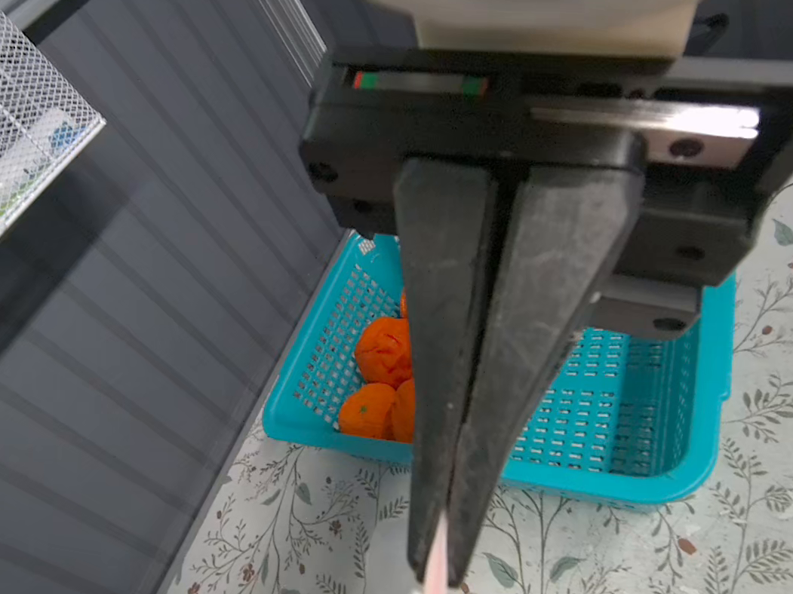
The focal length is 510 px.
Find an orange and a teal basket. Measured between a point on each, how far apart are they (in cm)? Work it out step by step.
Orange: at (385, 349), depth ≈ 49.8 cm
Teal basket: at (622, 434), depth ≈ 38.8 cm
Difference across the image ≈ 18.1 cm
Depth difference = 49.8 - 38.8 = 11.0 cm
Straight-line distance = sqrt(difference across the image^2 + depth difference^2) = sqrt(18.1^2 + 11.0^2) = 21.2 cm
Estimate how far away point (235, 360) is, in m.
0.689
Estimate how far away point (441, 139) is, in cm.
10.6
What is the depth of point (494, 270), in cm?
10.5
